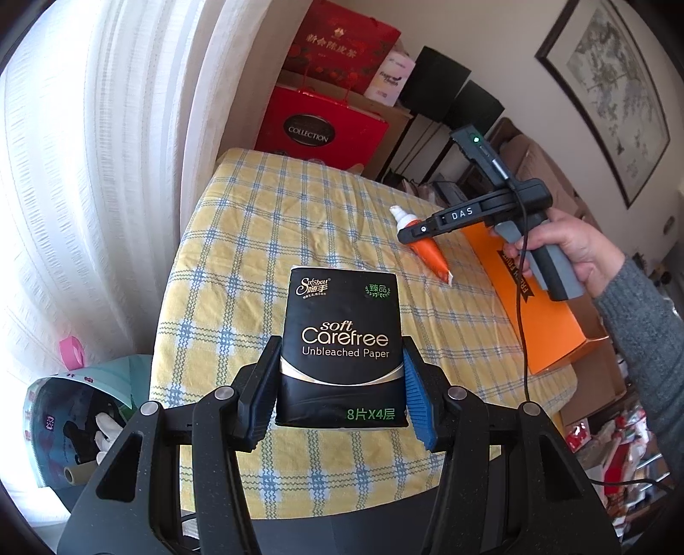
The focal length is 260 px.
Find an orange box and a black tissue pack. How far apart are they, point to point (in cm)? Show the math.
Orange box: pixel (561, 332), depth: about 23.5 cm
Black tissue pack: pixel (340, 357), depth: about 9.9 cm
Difference in the image plane: about 27.6 cm
Depth difference = 23.5 - 9.9 = 13.6 cm
Distance = sqrt(difference in the image plane^2 + depth difference^2) = sqrt(27.6^2 + 13.6^2) = 30.8 cm
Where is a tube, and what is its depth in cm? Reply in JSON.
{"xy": [426, 247], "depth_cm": 29.5}
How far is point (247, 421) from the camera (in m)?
0.066
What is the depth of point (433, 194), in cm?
76.6
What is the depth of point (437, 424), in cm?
6.6
